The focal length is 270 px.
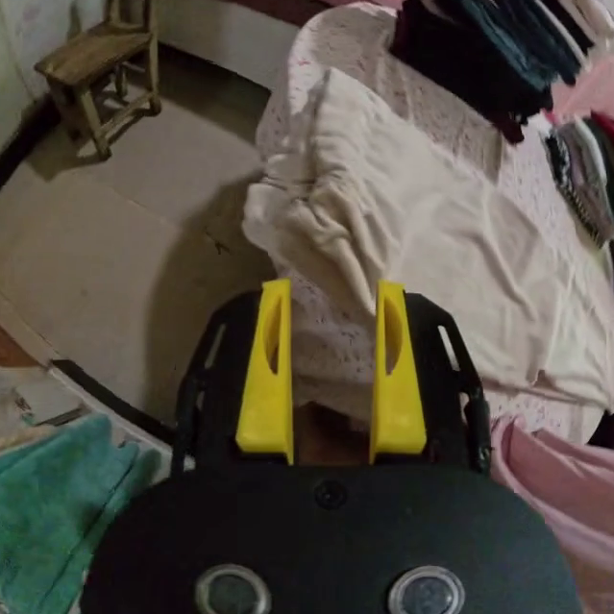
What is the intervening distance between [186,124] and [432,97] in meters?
1.251

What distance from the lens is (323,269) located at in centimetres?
23.7

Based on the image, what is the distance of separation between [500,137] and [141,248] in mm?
1310

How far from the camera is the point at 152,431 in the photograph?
2.977 ft

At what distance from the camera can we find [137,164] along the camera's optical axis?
3.424 feet

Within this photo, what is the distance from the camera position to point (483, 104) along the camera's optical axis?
0.428 metres

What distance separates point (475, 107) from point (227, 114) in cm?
125.4

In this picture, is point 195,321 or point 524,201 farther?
point 195,321

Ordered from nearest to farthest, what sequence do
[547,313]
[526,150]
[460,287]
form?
1. [460,287]
2. [547,313]
3. [526,150]

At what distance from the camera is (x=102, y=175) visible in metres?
0.986

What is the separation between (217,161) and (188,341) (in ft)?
2.745

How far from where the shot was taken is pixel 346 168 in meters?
0.216

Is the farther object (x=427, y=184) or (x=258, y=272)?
(x=258, y=272)

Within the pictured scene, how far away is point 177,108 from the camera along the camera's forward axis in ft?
3.676

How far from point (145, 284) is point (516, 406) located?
4.037 feet

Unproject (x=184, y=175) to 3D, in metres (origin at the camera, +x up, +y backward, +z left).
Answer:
(0.596, -1.103, 0.586)

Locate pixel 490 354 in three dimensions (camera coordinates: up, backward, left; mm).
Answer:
(-69, -312, -247)

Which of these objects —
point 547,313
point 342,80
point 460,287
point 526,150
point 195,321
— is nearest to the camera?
point 342,80

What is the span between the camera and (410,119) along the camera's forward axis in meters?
0.366

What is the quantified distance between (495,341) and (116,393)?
4.048ft

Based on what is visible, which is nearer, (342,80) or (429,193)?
(342,80)

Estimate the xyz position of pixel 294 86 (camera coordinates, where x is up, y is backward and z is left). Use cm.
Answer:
(31.0, -30.6, 2.5)

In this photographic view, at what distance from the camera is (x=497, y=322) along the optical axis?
327 millimetres
